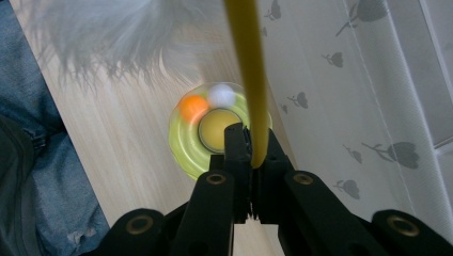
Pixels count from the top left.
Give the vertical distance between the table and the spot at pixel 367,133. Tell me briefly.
Relative to the table, the height of the spot at pixel 367,133 is 15.9 cm.

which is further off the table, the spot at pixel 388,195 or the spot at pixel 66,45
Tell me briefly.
The one that's higher is the spot at pixel 388,195.

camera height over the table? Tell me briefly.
The camera is 31.4 cm above the table.

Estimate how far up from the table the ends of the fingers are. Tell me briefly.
The fingertips are 20.4 cm off the table.

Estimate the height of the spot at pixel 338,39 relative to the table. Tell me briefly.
Relative to the table, the height of the spot at pixel 338,39 is 16.1 cm.

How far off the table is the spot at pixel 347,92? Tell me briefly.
The spot at pixel 347,92 is 15.3 cm above the table.

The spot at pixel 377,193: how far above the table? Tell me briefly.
Relative to the table, the height of the spot at pixel 377,193 is 15.0 cm.

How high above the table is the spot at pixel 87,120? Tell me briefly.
Relative to the table, the height of the spot at pixel 87,120 is 0.0 cm.

